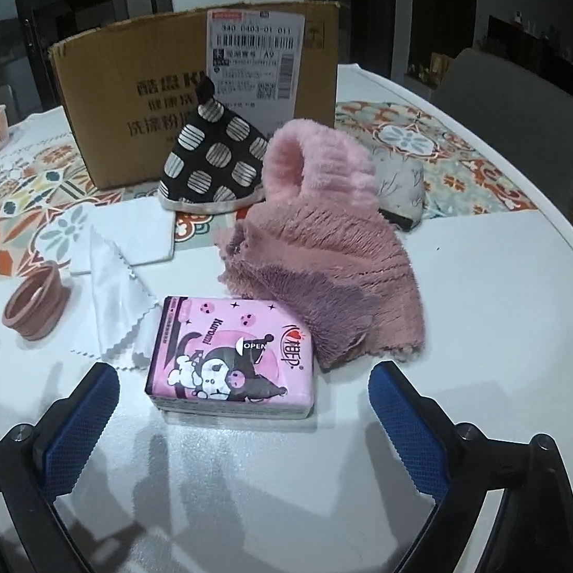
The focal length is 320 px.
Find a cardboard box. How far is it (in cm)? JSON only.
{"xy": [127, 77], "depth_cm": 20.3}
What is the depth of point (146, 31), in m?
0.179
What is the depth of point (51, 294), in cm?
17.8
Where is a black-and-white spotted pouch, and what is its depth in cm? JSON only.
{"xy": [213, 164], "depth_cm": 21.8}
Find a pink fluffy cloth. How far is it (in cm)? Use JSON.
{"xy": [320, 255], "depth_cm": 15.7}
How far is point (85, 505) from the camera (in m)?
0.108
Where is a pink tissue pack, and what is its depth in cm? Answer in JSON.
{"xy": [225, 356], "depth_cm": 13.1}
